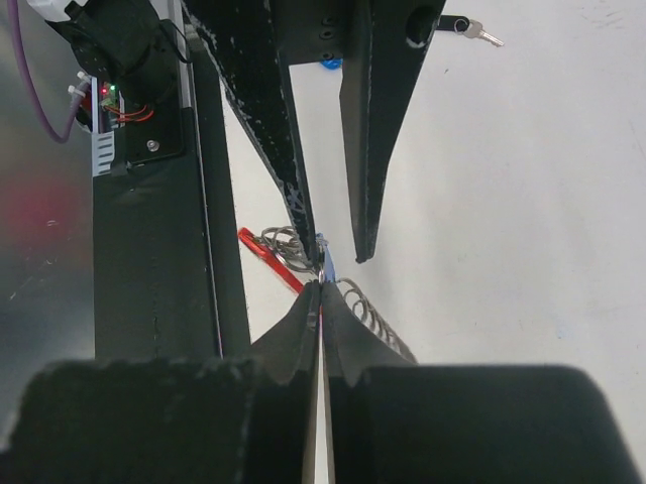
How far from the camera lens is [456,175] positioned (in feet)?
1.406

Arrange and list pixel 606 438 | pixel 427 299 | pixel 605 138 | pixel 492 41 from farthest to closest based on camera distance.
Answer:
pixel 492 41, pixel 605 138, pixel 427 299, pixel 606 438

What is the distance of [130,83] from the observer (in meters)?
0.434

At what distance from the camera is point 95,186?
45.8cm

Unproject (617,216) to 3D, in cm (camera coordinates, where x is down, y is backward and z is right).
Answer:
(-3.2, -40.2, 30.2)

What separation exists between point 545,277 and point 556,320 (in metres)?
0.042

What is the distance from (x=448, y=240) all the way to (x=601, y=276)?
152 millimetres

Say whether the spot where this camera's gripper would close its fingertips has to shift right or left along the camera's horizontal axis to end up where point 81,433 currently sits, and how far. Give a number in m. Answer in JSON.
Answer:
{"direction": "left", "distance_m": 0.017}

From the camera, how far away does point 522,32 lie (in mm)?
466

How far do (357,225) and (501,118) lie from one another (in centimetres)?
37.4

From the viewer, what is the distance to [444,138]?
1.446 feet

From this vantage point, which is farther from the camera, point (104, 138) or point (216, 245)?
point (104, 138)

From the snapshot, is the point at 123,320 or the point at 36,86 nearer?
the point at 123,320

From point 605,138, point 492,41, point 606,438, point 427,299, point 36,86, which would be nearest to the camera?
point 606,438

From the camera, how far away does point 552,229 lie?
1.328ft

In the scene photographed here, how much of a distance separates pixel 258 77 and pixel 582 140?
44.7cm

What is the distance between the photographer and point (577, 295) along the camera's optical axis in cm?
38.6

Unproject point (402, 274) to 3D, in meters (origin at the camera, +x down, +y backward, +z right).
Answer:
(0.028, -0.406, 0.080)

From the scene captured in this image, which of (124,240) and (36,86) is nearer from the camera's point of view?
(124,240)

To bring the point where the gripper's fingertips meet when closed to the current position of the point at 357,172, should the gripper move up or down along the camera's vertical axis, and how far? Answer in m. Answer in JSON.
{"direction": "up", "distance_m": 0.043}

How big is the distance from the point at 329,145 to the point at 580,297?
1.002 ft

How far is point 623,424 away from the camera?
0.355m

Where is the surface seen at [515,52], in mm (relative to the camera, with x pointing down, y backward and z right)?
(-229, -460, 225)

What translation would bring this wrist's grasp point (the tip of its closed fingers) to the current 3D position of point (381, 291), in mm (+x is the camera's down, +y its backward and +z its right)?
(28, -254, 60)

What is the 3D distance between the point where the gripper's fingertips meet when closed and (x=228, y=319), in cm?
28.5

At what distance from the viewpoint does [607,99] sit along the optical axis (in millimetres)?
435

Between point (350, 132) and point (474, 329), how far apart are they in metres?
0.310
